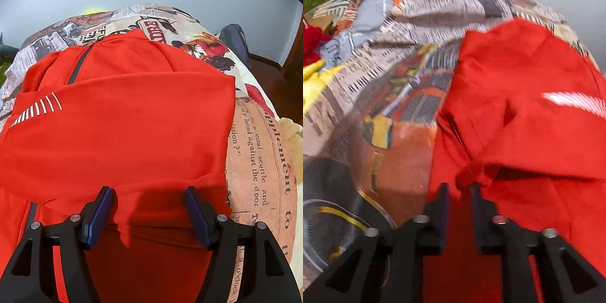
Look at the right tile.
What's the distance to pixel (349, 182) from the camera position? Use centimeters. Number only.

12.3

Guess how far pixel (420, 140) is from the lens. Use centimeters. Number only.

16.5

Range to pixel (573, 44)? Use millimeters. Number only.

302

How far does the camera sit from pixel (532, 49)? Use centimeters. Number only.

21.4

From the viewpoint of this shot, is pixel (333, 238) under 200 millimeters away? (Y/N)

Y

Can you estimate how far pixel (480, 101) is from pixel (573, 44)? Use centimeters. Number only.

42.3

